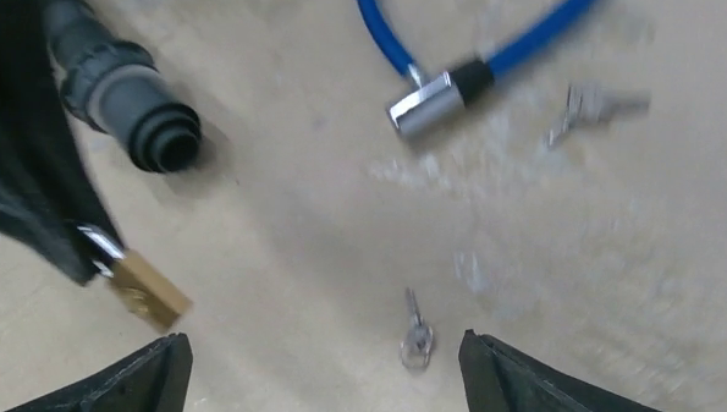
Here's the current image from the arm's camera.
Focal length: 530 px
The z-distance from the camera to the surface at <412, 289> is 28 centimeters.
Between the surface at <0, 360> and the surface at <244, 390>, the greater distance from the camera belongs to the surface at <0, 360>.
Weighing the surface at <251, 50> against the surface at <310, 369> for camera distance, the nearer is the surface at <310, 369>.
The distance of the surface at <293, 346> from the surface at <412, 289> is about 7 centimeters.
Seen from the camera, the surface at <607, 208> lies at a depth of 27 centimeters.
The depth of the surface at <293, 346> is 29 centimeters.
